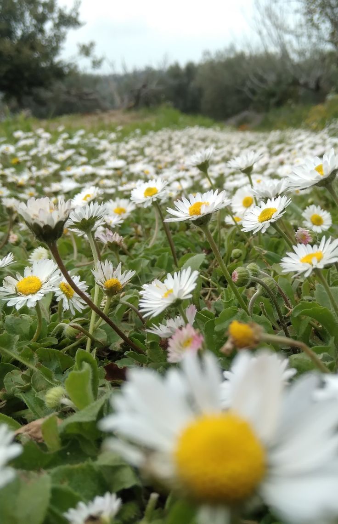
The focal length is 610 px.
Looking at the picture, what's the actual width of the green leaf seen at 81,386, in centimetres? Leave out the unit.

0.9

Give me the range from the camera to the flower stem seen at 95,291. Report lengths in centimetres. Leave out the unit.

27.3

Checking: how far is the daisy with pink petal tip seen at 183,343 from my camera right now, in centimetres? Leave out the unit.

19.7

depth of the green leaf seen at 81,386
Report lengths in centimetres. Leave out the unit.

19.4

